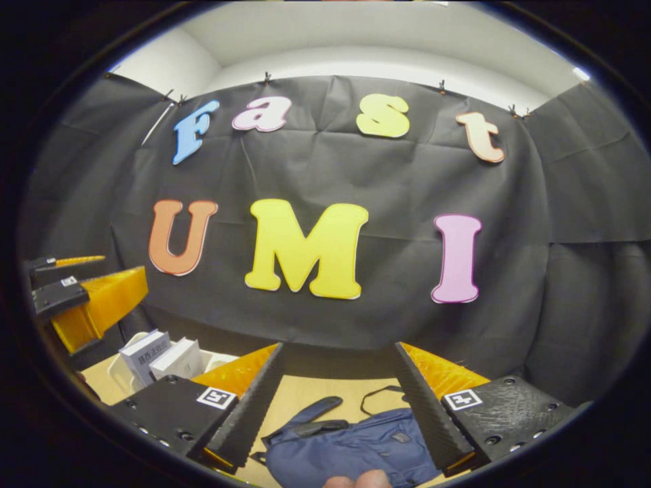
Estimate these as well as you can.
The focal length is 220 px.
Input: Judge whether pixel (281, 253) lies more than 100 centimetres away from the camera. Return a boolean.
Output: false
Input: what depth is pixel (487, 249) at
In cm, please.
Output: 60.9 centimetres
Input: I'm wondering how far pixel (285, 322) is from pixel (300, 362). In cm, please.
Output: 16.1 centimetres
Input: Camera-to-pixel (397, 121) range (cm)?
Output: 69.6 centimetres
Input: What's the length of the vector from pixel (487, 249) to pixel (350, 359) (cm)?
Output: 61.3 centimetres
Input: Please report the distance between the lens and pixel (350, 359). In cm, please.
Output: 60.2 centimetres
Input: How far off is pixel (300, 362) from whoever took this picture (cm)?
Output: 60.8 centimetres
